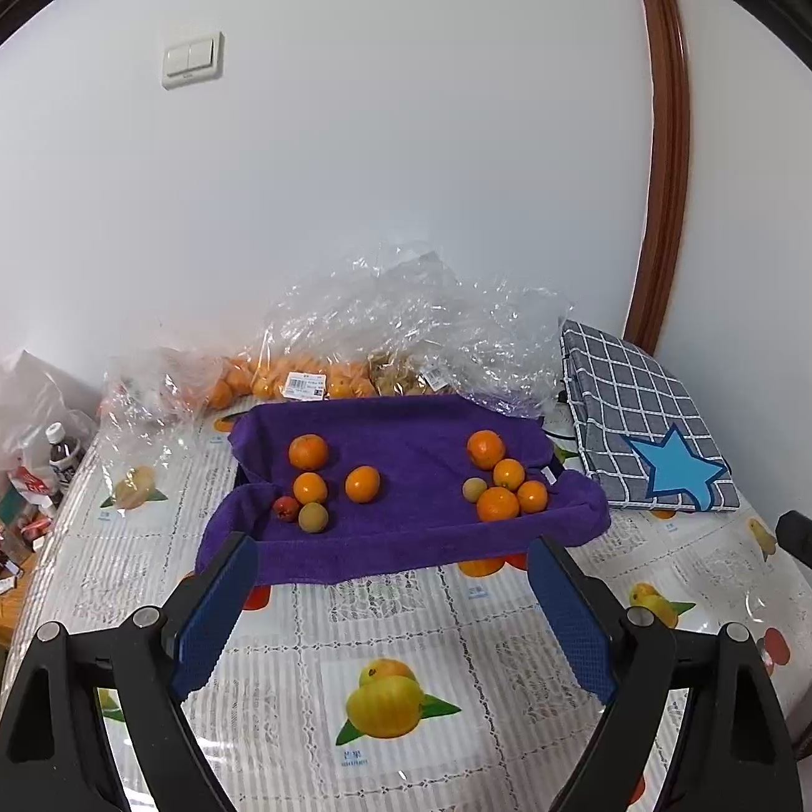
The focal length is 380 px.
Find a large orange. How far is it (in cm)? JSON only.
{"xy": [487, 449], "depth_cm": 39.2}
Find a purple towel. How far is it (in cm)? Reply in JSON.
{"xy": [431, 461], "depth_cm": 42.1}
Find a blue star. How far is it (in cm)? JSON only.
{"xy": [678, 469], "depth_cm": 38.5}
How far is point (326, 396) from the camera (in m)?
0.496
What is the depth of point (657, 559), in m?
0.309
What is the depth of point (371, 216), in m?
0.492
